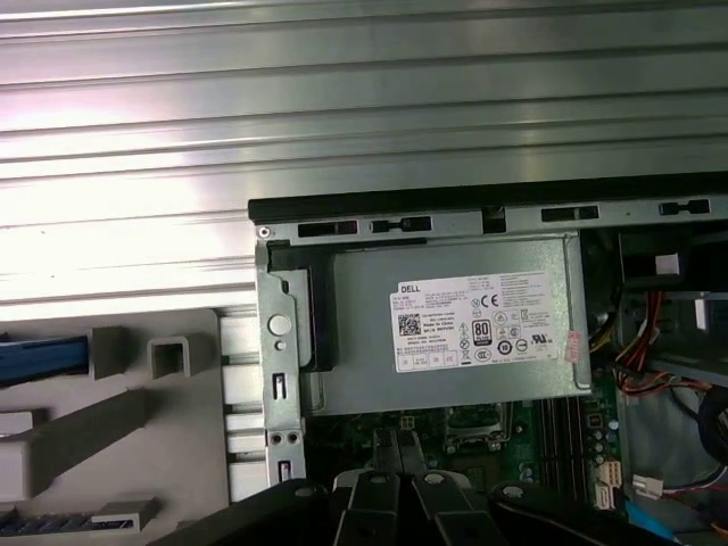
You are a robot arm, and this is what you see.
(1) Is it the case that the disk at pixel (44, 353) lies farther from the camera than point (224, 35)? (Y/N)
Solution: N
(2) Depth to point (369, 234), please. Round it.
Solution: Roughly 0.20 m.
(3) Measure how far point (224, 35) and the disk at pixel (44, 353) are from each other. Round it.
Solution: Approximately 0.28 m.
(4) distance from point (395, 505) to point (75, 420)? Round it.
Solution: Around 0.25 m.
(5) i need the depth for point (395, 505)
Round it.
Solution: Looks like 0.10 m.
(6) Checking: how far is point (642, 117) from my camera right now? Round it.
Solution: That's 0.38 m.
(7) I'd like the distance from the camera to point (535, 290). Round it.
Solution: It's 0.21 m away.
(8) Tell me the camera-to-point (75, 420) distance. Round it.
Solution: 0.27 m.
